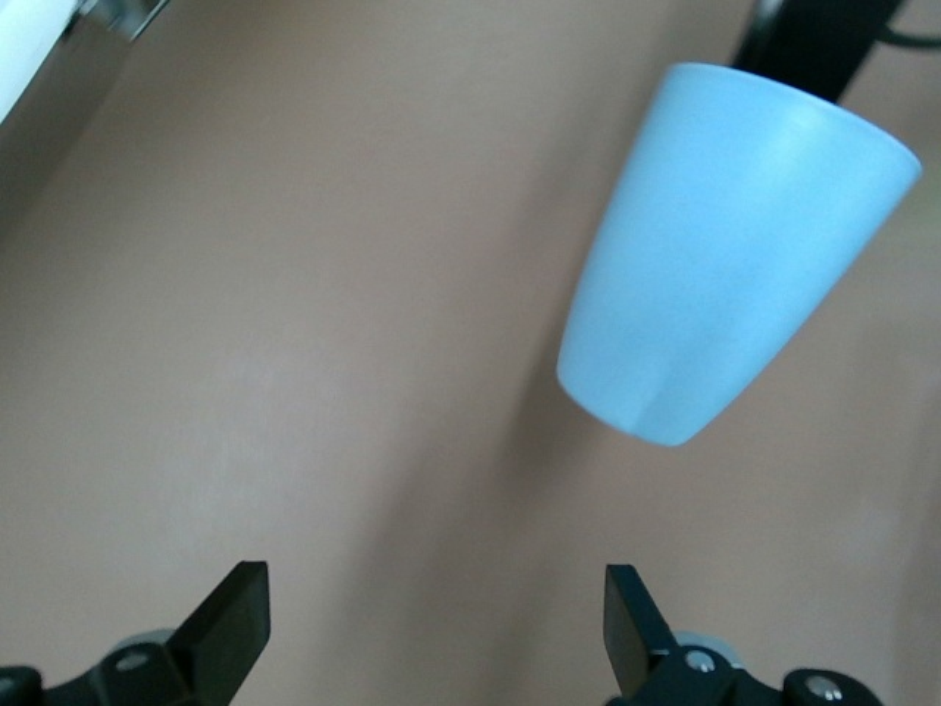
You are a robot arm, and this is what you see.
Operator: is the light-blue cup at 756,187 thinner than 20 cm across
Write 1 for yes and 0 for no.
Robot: 1
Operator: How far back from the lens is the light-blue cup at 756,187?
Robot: It's roughly 0.228 m from the lens.
